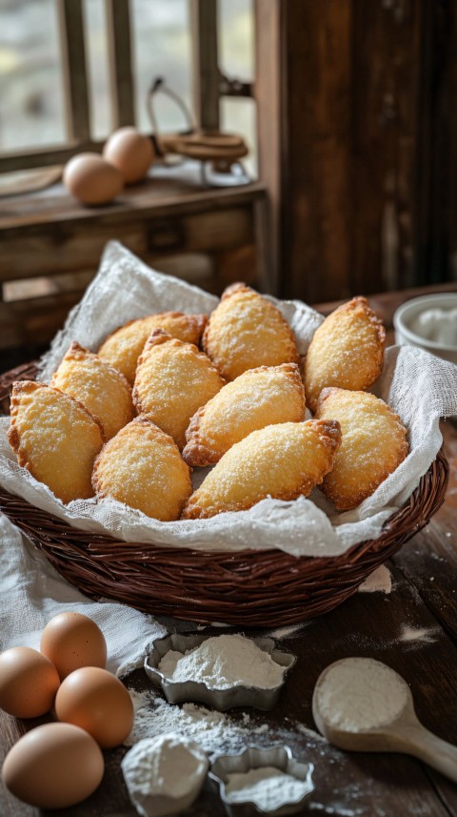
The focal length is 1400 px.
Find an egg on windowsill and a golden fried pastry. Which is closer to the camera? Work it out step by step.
Egg on windowsill: at (92, 179), depth ≈ 149.5 cm
Golden fried pastry: at (267, 467), depth ≈ 85.3 cm
Depths: 85.3 < 149.5
Closer: golden fried pastry
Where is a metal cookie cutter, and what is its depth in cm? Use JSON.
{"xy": [202, 688], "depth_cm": 80.1}
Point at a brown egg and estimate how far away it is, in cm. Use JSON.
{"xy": [96, 705], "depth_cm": 77.0}
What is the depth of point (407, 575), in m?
0.923
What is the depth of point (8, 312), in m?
1.527
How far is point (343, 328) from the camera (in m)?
0.996
